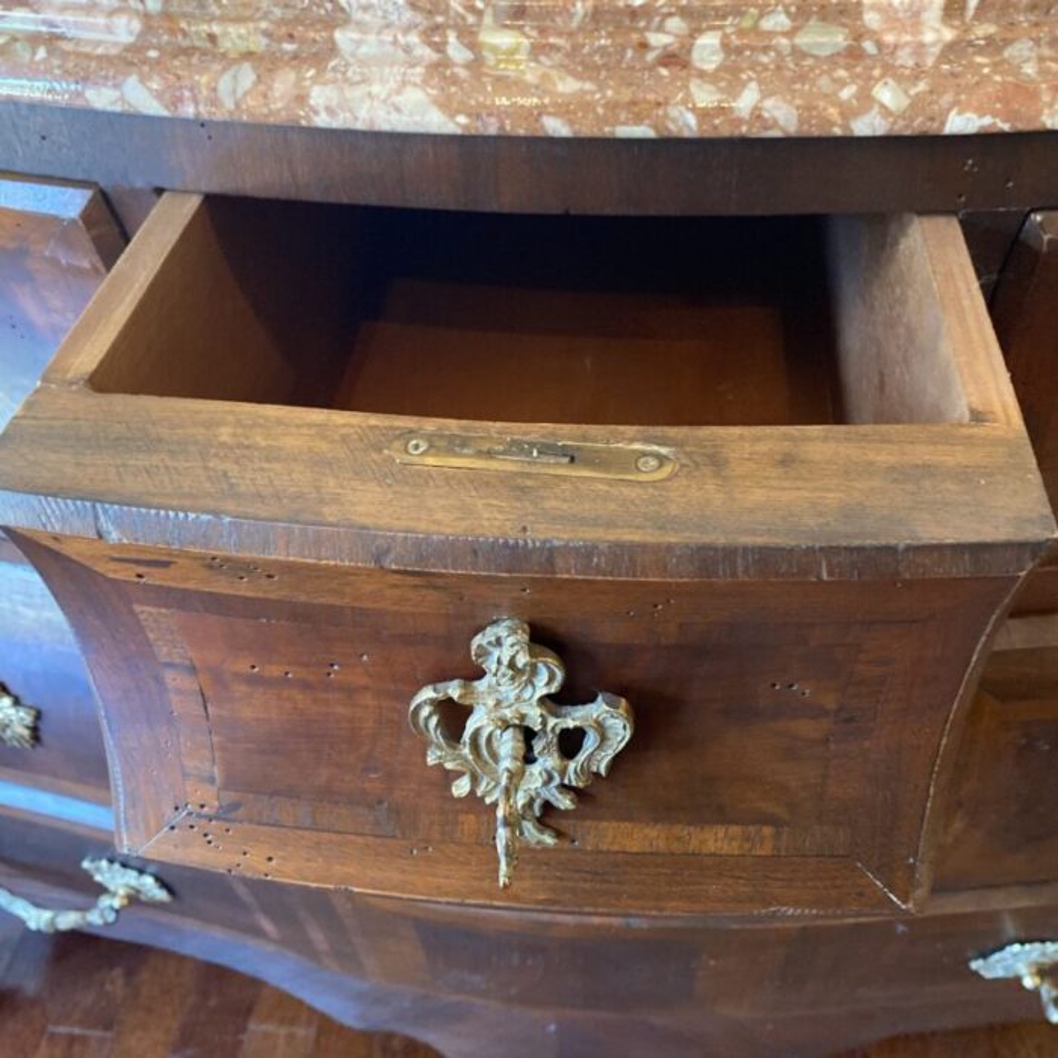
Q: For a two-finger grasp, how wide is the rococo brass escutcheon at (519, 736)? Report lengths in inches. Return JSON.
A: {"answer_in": 2.6}
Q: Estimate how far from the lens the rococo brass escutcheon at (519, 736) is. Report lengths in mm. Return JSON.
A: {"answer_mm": 497}
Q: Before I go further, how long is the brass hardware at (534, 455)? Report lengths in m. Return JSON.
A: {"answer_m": 0.077}
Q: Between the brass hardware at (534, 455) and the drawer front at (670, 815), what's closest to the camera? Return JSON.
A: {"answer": "brass hardware"}
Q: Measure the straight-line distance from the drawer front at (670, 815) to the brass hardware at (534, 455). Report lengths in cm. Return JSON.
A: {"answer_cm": 15.0}
